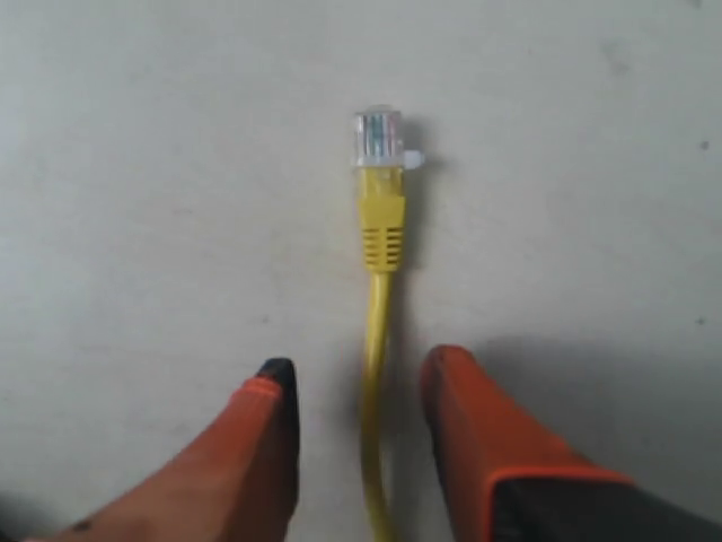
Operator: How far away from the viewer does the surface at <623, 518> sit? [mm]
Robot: Maybe 61 millimeters.
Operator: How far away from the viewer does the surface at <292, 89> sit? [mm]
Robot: Maybe 147 millimeters.
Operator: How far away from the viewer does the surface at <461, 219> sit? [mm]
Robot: Maybe 147 millimeters.
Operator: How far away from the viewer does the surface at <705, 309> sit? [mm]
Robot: Maybe 147 millimeters.
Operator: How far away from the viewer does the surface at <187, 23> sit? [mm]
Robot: Maybe 147 millimeters.
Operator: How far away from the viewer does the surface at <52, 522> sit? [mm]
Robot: Maybe 145 millimeters.
